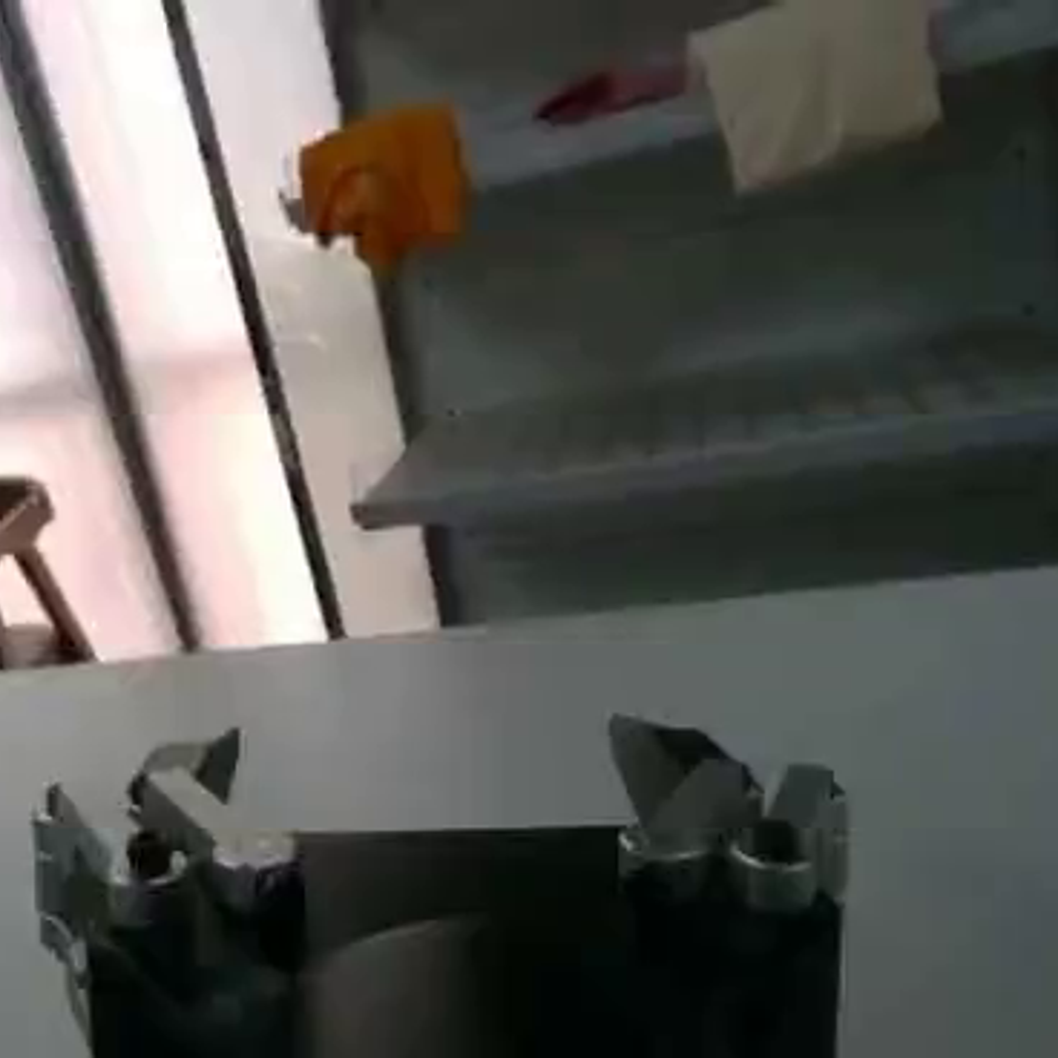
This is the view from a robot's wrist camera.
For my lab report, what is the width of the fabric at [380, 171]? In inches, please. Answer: Approximately 7.1 inches.
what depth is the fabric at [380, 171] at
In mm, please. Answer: Approximately 1028 millimetres.
